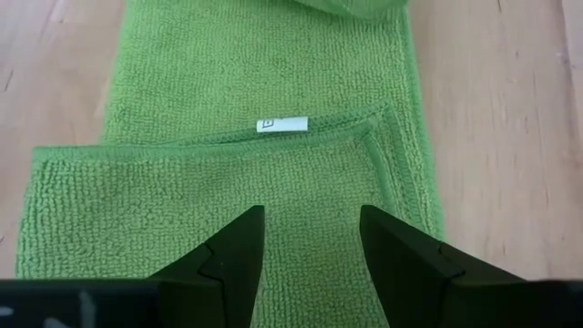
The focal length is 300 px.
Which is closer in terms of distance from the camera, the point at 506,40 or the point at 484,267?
the point at 484,267

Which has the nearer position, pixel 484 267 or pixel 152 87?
pixel 484 267

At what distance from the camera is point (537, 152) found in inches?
5.17

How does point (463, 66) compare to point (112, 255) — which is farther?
point (463, 66)

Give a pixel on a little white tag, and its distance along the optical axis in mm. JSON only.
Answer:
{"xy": [281, 125], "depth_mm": 128}

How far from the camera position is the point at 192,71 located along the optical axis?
0.14 m

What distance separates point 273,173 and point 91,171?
0.08m

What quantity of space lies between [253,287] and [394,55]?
0.13 m

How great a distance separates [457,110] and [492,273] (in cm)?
9.8

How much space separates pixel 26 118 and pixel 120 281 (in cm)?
15.9

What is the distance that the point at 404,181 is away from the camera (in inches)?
5.05

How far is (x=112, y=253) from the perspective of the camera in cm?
11.7

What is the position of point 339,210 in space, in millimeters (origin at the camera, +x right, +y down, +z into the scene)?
(20, 18, 121)

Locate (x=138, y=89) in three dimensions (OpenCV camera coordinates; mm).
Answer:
(-72, -36, 140)

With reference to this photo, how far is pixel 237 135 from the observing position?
0.424 ft

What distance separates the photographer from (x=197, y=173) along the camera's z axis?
0.414 ft

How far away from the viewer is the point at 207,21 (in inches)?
6.19

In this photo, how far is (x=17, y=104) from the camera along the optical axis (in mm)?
148
